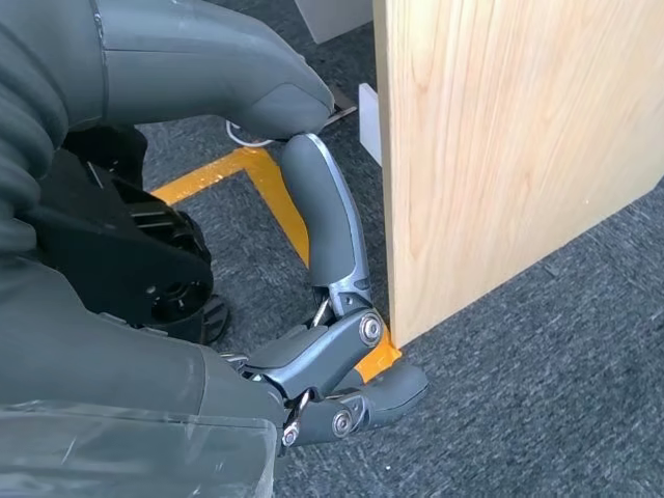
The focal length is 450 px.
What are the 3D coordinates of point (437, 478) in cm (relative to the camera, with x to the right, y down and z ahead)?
(16.3, 35.4, 67.7)

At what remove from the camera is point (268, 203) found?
100.8 centimetres

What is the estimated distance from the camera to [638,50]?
47.2 cm

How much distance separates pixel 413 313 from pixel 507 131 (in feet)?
1.110

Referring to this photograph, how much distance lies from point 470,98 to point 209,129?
916 millimetres

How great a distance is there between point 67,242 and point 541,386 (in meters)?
0.723

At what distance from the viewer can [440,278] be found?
654 mm

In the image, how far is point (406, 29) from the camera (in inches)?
11.75

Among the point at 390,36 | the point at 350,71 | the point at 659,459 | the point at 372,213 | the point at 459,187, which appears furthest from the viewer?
the point at 350,71

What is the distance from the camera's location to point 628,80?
0.510 meters

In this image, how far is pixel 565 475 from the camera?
0.658m

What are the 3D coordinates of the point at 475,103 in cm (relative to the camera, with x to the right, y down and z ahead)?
(12.8, -12.9, 39.5)

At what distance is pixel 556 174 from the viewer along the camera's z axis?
59.8 cm

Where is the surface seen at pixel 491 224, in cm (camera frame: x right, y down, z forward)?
(21.8, -3.3, 60.6)

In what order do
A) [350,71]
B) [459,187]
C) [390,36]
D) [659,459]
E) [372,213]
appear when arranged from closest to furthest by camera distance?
1. [390,36]
2. [459,187]
3. [659,459]
4. [372,213]
5. [350,71]

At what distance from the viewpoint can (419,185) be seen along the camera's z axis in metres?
0.445

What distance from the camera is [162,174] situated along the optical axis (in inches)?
43.21

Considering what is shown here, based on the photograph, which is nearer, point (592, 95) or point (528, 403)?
point (592, 95)

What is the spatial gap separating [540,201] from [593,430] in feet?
1.231

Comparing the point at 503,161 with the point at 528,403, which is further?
the point at 528,403

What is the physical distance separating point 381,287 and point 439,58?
572 mm

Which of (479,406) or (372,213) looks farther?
(372,213)

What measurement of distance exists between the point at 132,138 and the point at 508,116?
387mm
